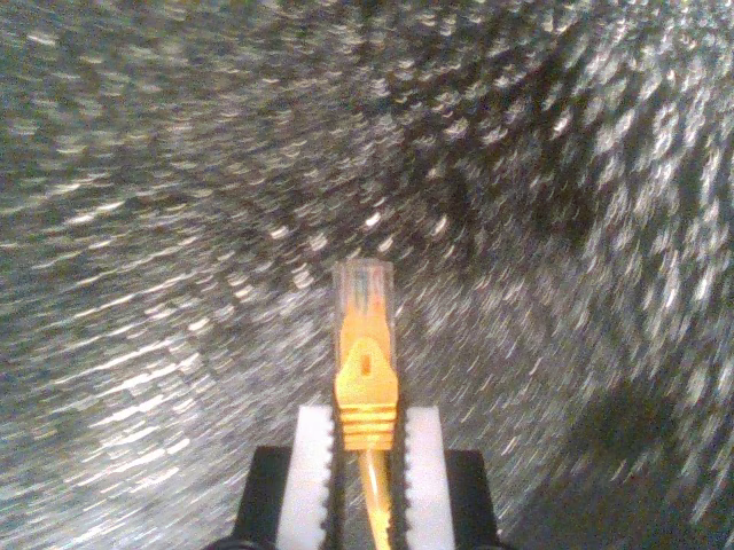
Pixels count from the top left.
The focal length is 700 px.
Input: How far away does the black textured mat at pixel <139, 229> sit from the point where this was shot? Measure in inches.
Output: Roughly 7.8in.
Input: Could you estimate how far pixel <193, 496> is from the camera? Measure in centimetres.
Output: Roughly 23.6cm.
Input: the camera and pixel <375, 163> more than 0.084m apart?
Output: Yes.
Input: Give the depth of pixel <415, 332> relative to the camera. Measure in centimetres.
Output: Roughly 21.6cm.
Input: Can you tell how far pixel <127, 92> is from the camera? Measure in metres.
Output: Roughly 0.182m.
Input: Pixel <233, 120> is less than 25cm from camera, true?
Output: Yes.
